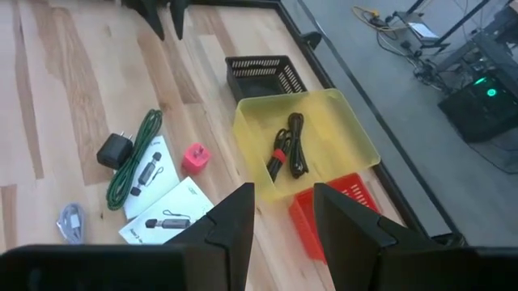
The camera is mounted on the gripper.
In reality, the small black adapter at (114, 153) is 3 centimetres wide.
In the real scene, the small black slotted basket at (261, 75) and the red strap at (278, 154) are separated by 21 centimetres, point to point.
